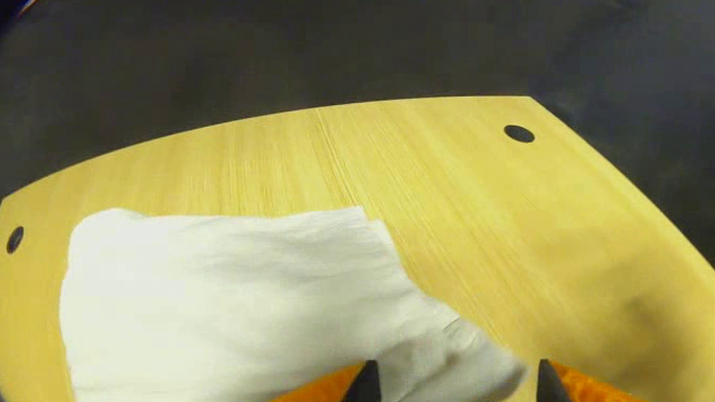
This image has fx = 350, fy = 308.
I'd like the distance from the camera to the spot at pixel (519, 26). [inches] 19.9 in
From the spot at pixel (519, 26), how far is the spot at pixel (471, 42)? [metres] 0.106 m
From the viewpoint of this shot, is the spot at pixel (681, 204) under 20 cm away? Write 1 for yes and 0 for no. 0
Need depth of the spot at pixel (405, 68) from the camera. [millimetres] 541 mm
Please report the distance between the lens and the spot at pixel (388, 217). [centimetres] 42.4 cm
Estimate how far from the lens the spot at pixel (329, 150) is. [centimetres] 51.7 cm
